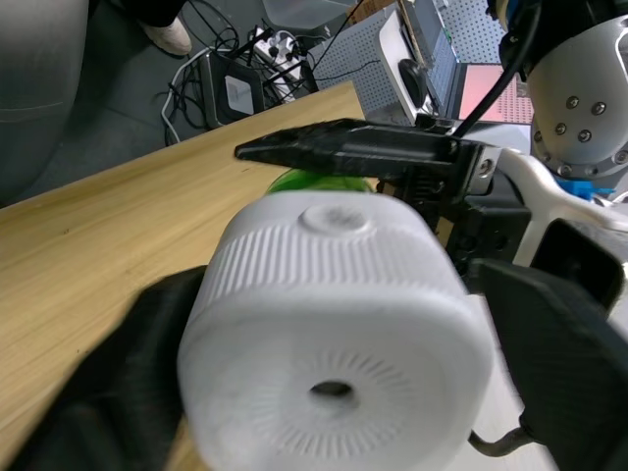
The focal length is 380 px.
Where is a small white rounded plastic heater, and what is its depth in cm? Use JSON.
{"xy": [337, 348], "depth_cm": 6.5}
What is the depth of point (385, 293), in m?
0.063
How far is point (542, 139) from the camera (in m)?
0.194
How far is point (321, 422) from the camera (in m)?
0.076
